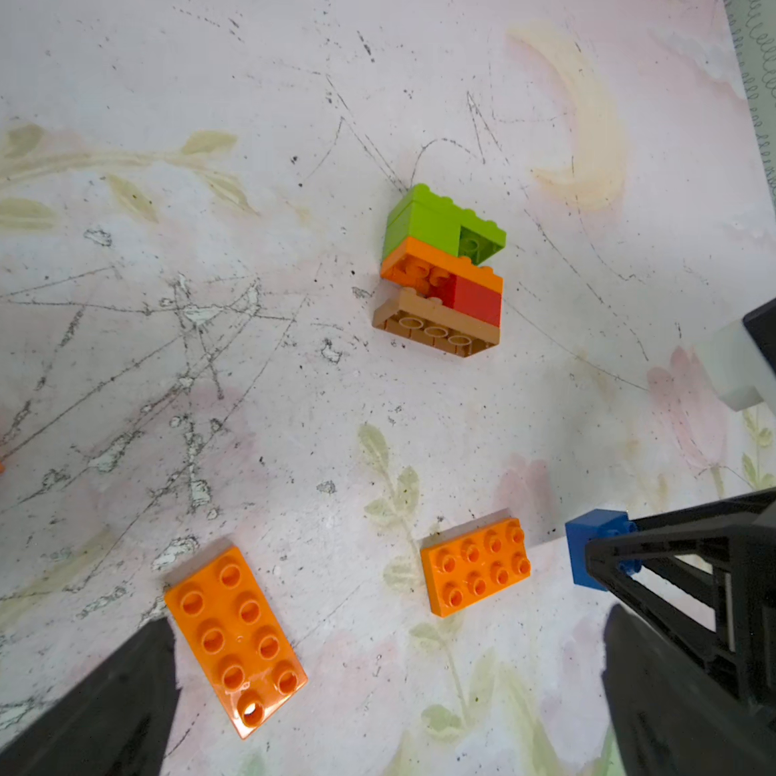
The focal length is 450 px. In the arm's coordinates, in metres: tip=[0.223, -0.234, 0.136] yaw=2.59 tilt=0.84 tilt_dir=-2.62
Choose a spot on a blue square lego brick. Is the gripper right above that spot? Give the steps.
Blue square lego brick: at (595, 525)
Spot straight below the gripper: (261, 575)
Error right in the picture ≈ 0.167 m
Error up in the picture ≈ 0.019 m
Picture right, in the arm's axes = (cos(yaw), sin(yaw)) = (cos(2.59), sin(2.59)) = (-0.852, 0.524)
Picture up, in the arm's axes = (-sin(yaw), cos(yaw)) = (-0.524, -0.852)
Move = error right × picture right + error up × picture up = 0.167 × (-0.852, 0.524) + 0.019 × (-0.524, -0.852) = (-0.152, 0.071) m
Goal = tip + move = (0.223, -0.234) + (-0.152, 0.071) = (0.071, -0.163) m
Length of the move = √((-0.152)² + 0.071²) = 0.168 m
Lined up (within 0.02 m)? 0.168 ≥ 0.02, so no
